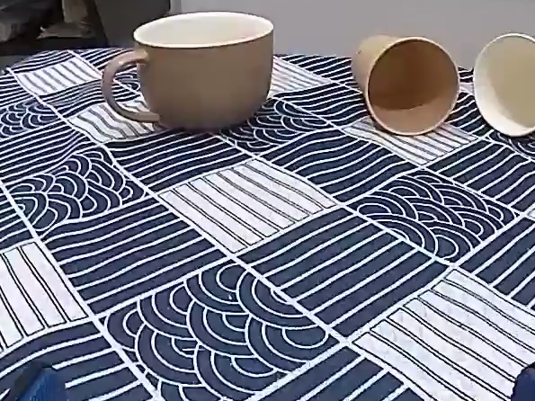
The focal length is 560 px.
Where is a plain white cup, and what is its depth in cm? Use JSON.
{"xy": [530, 86], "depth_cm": 37.1}
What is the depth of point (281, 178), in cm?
32.6
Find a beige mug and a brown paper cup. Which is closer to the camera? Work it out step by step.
Beige mug: pixel (205, 66), depth ≈ 34.2 cm
Brown paper cup: pixel (405, 78), depth ≈ 39.1 cm
Comparison: 34.2 < 39.1
Closer: beige mug
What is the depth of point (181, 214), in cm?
29.5
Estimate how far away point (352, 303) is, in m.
0.236
